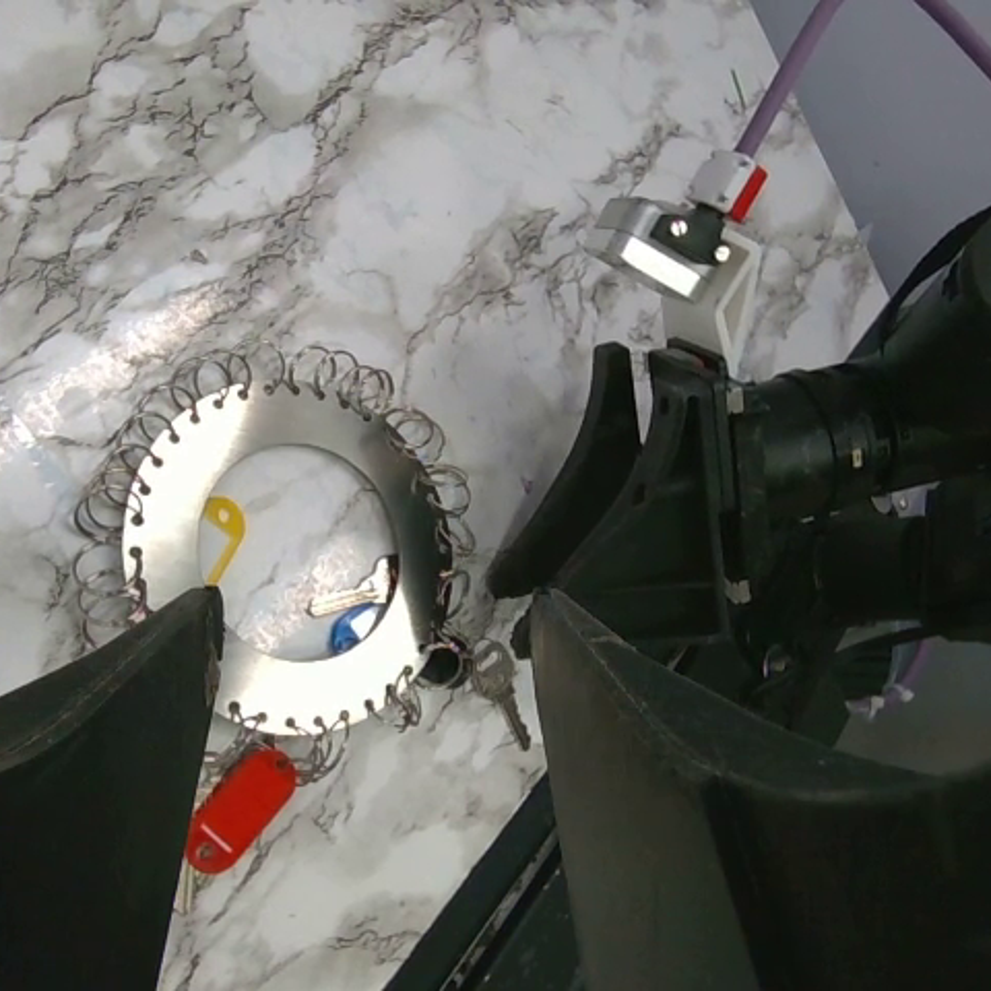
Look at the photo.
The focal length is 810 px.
1. From the camera's view, would pushing the yellow tag seen at column 221, row 510 on its left side make it slide toward the silver key seen at column 372, row 593?
yes
2. If the yellow tag seen at column 221, row 510 were dragged vertically to the bottom of the photo, would the bottom-left quarter contain it?
yes
